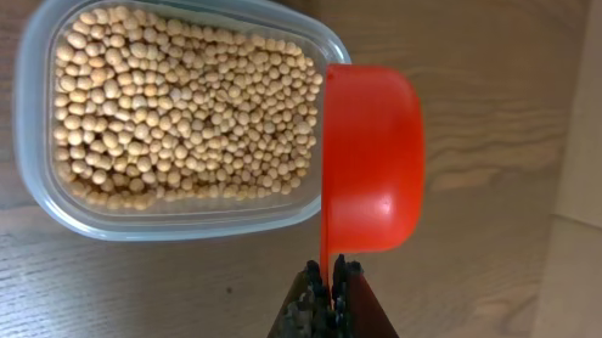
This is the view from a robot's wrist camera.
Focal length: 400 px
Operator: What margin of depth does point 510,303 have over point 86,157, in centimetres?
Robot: The depth gap between point 86,157 and the farther point 510,303 is 36.5 cm.
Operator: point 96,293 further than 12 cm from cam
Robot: yep
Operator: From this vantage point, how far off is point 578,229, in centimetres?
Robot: Measured from the camera, point 578,229 is 55.6 cm away.
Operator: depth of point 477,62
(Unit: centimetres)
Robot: The camera is separated from point 477,62 by 40.1 cm.
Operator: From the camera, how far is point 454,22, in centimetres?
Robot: Relative to the camera, point 454,22 sits at a depth of 37.1 cm.
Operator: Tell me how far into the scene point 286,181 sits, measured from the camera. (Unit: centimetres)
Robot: The camera is separated from point 286,181 by 24.5 cm.
